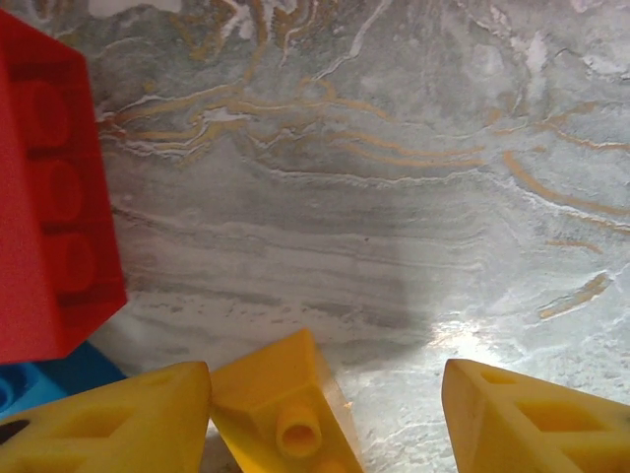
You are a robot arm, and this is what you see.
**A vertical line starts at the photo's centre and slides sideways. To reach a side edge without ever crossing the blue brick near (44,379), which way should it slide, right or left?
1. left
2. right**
2.

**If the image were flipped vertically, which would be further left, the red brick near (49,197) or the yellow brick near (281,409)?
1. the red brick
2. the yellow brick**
1.

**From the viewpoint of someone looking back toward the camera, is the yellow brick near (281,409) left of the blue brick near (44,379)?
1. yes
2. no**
1.

